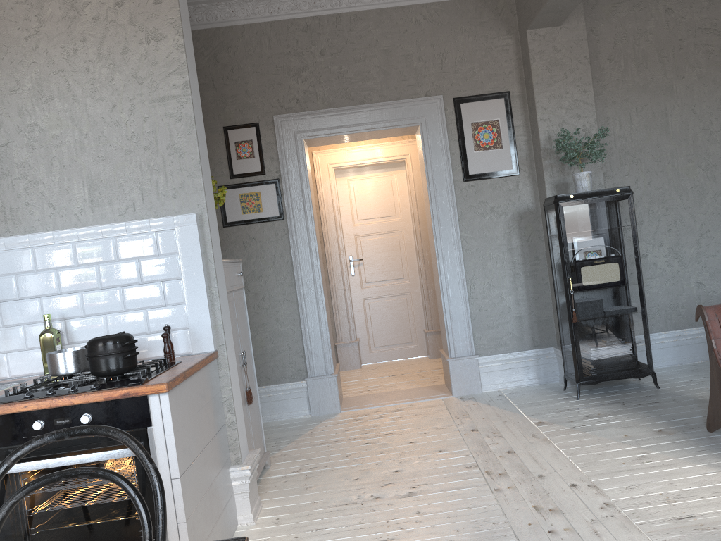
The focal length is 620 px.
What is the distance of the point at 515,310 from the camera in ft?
16.6

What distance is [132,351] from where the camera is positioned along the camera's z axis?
94.2 inches

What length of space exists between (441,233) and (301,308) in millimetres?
1269

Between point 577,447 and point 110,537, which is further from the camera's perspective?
point 577,447

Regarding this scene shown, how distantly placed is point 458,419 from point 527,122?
2.41 m

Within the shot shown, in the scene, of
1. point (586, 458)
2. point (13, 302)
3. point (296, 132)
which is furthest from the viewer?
point (296, 132)

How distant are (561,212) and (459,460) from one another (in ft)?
6.28

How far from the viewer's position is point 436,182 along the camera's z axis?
4982mm

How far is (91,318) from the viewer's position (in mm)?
2937

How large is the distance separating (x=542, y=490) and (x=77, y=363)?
7.05 feet

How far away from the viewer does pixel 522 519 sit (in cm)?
268

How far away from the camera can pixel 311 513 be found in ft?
9.96

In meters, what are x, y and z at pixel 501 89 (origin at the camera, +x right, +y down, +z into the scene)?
(0.92, -1.45, 5.00)

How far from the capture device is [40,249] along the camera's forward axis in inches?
115

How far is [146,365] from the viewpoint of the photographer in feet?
8.91

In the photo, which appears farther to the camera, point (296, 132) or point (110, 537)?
point (296, 132)

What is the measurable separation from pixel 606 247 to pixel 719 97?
1.80 m

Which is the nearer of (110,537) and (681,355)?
(110,537)

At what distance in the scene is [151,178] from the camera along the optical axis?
2974mm

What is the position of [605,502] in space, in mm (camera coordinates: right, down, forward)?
(960, 1020, 2741)

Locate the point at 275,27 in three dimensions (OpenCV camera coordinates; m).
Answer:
(-0.88, -1.92, 4.92)

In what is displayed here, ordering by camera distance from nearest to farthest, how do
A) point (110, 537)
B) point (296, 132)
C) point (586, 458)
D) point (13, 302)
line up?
point (110, 537)
point (13, 302)
point (586, 458)
point (296, 132)

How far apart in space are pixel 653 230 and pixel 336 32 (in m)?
3.01
